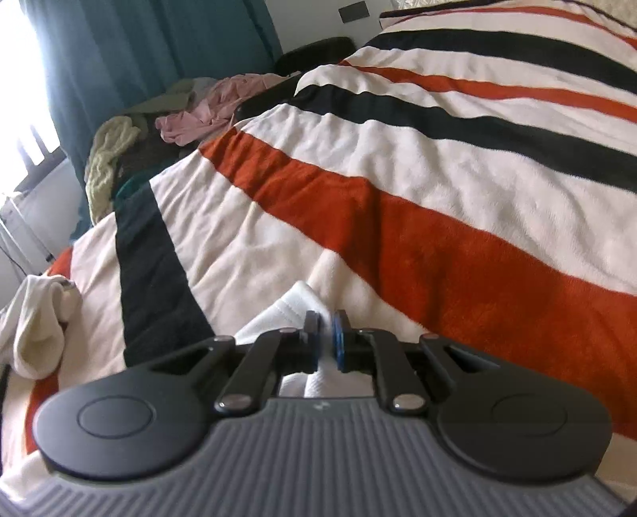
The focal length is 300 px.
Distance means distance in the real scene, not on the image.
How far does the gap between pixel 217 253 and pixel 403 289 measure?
0.622 feet

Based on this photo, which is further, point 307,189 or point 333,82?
point 333,82

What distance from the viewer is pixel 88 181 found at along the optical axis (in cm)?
98.8

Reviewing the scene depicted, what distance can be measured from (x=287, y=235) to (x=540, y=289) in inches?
8.25

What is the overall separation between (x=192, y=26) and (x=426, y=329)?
1.897 metres

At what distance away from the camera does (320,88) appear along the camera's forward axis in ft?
1.756

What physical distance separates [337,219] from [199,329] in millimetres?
146

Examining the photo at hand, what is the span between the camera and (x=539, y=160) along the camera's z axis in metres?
0.223

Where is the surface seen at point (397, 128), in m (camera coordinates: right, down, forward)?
(0.093, -0.152, 0.351)

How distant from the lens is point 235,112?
1003 millimetres

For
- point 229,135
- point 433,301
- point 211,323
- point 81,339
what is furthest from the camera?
point 229,135

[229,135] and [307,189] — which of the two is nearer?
[307,189]

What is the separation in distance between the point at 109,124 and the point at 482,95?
1506 mm

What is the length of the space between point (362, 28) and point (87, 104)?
1.441m

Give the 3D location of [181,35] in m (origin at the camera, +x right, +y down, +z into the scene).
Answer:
(-0.811, -1.206, 1.221)

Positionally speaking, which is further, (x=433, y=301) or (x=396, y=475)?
(x=433, y=301)

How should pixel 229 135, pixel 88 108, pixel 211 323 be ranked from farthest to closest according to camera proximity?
pixel 88 108 → pixel 229 135 → pixel 211 323

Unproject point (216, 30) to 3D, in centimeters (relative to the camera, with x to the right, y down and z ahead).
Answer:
(-64.5, -129.6, 133.5)

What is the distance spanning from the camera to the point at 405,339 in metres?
0.163

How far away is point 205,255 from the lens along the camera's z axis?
0.290 meters

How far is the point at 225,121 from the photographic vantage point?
104.4 centimetres

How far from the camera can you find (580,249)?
0.150 m

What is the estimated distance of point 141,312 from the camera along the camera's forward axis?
25.4 centimetres
